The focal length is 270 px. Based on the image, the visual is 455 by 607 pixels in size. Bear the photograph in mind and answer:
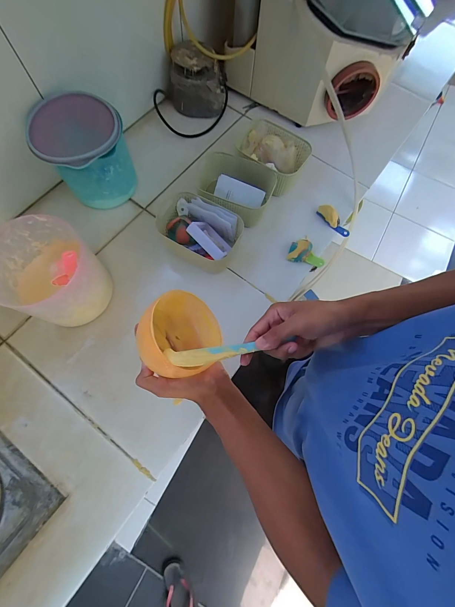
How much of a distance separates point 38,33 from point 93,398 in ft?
3.152

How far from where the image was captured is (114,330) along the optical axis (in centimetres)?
54.0

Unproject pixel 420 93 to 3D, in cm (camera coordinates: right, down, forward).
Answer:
(58.9, -63.8, 81.0)

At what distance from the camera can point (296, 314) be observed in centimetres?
31.9

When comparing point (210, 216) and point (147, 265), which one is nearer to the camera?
point (210, 216)

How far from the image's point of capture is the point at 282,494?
295 mm

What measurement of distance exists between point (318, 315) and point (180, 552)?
4.311 feet

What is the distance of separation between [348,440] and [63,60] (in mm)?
1153

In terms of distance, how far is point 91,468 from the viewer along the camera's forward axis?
45.9 centimetres

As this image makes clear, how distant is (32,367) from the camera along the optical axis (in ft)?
1.688

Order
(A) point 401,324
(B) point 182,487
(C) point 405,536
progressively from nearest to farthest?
(C) point 405,536, (A) point 401,324, (B) point 182,487

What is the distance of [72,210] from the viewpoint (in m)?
0.614

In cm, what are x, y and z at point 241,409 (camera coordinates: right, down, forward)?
(1.9, 13.9, 34.8)

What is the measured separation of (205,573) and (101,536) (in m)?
0.989

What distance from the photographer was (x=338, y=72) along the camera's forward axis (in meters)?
0.582

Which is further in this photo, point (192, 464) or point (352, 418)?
point (192, 464)

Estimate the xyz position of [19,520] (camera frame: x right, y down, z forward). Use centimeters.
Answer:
(-34.3, 35.7, 43.8)

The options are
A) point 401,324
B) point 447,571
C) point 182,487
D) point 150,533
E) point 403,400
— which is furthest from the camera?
point 182,487

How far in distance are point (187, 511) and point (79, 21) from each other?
172.9 cm

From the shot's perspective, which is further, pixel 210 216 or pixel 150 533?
pixel 150 533

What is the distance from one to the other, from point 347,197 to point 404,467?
25.00 inches

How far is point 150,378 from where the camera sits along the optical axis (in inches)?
13.39

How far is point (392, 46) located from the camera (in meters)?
0.570
